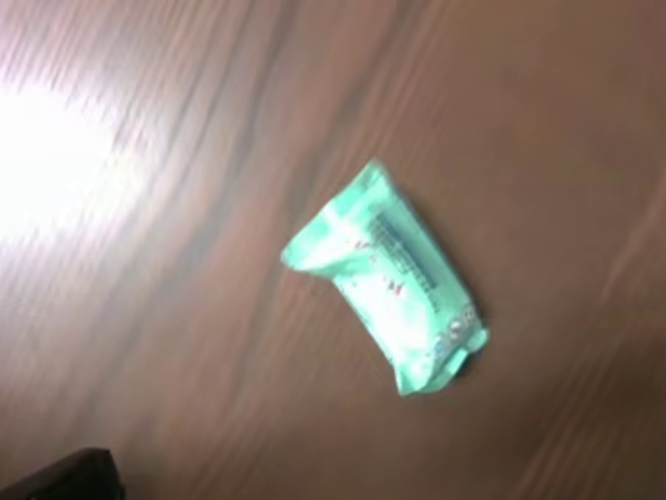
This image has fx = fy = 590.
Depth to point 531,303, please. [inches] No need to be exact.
14
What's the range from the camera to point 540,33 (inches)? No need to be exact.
14
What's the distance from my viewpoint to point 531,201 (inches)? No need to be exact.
14
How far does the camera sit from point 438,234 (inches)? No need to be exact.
14
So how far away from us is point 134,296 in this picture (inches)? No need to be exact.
14
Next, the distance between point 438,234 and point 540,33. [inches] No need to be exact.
5
